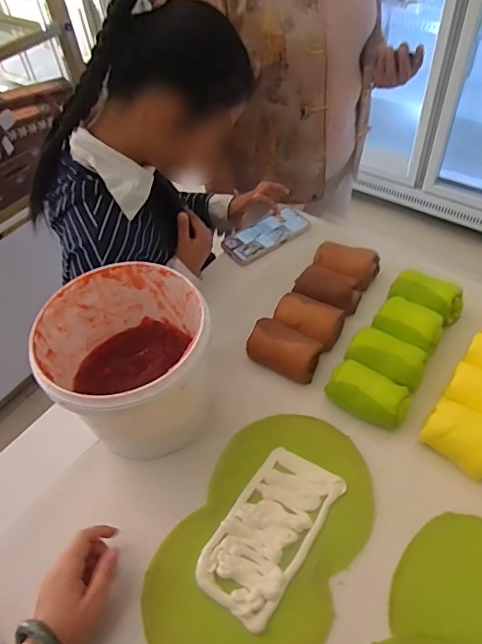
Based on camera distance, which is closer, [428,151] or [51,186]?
[51,186]

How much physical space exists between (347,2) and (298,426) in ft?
2.806

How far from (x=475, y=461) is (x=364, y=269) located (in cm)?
34.7

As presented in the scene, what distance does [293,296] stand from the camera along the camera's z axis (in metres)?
0.775

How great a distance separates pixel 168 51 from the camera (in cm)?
59.7

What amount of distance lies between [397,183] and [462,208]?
0.316 metres

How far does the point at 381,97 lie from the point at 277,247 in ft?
4.880

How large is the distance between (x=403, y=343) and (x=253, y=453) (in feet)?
0.846

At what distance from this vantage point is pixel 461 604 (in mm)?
517

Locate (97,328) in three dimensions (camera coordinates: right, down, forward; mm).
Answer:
(-203, 10, 686)

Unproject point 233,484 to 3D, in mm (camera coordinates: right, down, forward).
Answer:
(-10, 207, 617)

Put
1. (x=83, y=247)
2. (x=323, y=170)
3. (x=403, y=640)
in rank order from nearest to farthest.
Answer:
(x=403, y=640)
(x=83, y=247)
(x=323, y=170)

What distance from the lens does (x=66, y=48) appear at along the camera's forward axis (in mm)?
1505

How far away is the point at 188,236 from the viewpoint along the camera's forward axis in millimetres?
770

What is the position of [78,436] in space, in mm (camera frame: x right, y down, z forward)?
(-227, 160, 675)

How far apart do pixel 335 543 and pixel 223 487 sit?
0.150 metres

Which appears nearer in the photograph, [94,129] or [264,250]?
[94,129]

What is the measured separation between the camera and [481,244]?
2267 millimetres

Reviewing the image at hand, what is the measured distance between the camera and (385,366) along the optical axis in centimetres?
67.1

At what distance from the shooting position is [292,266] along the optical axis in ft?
2.794

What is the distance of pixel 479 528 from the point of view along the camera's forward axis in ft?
1.862

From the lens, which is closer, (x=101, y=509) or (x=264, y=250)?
(x=101, y=509)

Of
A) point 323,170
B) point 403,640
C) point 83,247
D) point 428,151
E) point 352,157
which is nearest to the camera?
point 403,640
